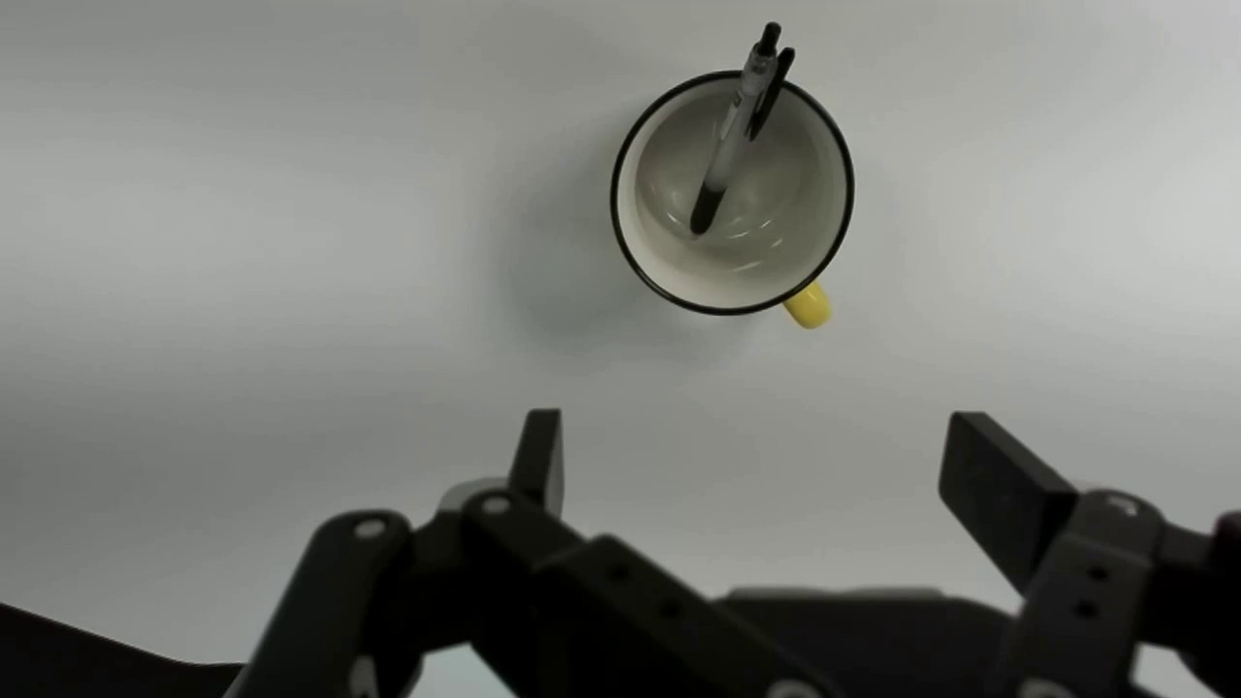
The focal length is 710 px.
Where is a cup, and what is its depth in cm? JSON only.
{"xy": [734, 269], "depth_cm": 33.3}
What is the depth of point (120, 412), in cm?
44.9
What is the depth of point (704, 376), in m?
0.41
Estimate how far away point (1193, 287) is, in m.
0.37
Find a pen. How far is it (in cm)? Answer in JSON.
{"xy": [756, 74], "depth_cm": 24.8}
